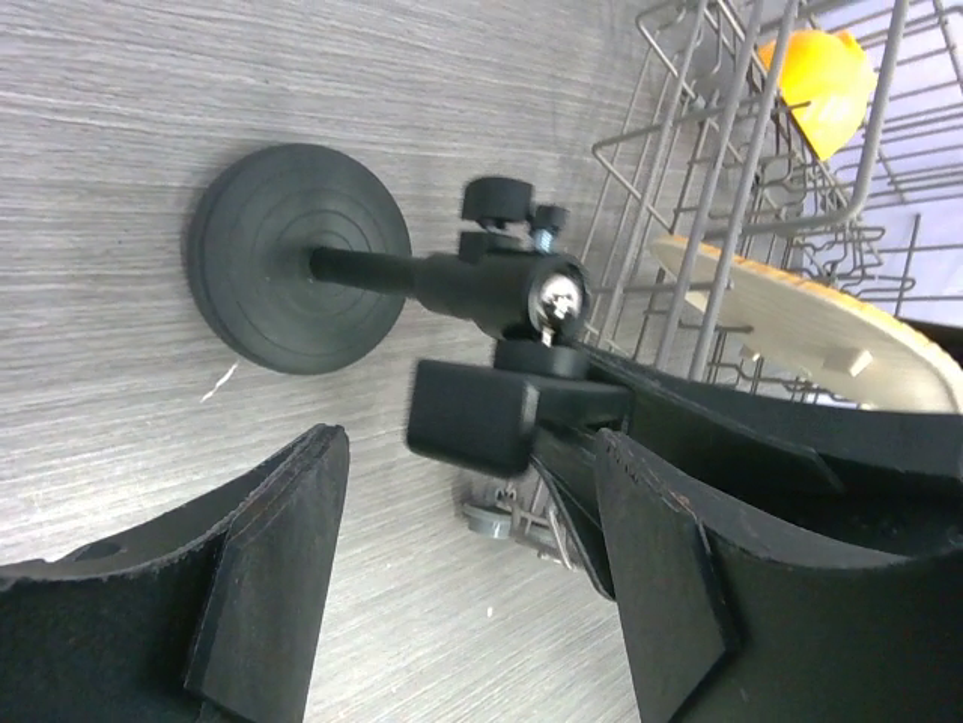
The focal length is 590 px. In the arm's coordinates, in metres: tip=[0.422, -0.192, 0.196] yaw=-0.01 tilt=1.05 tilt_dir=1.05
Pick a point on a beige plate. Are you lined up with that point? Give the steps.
Beige plate: at (814, 330)
Where the gripper would land, going straight down: (469, 437)
Offset right in the image ≈ 0.248 m
Offset up in the image ≈ 0.032 m
Image right, in the arm's axes = (cos(yaw), sin(yaw)) = (cos(-0.01), sin(-0.01)) = (1.000, -0.010)
Image up, in the arm's axes = (-sin(yaw), cos(yaw)) = (0.010, 1.000)
Move = offset right × image right + offset up × image up = 0.248 × (1.000, -0.010) + 0.032 × (0.010, 1.000) = (0.248, 0.030) m
Target = tip + move = (0.422, -0.192) + (0.248, 0.030) = (0.670, -0.162) m
Length of the move = √(0.248² + 0.030²) = 0.250 m
Lined up (within 0.02 m)? 0.250 ≥ 0.02, so no
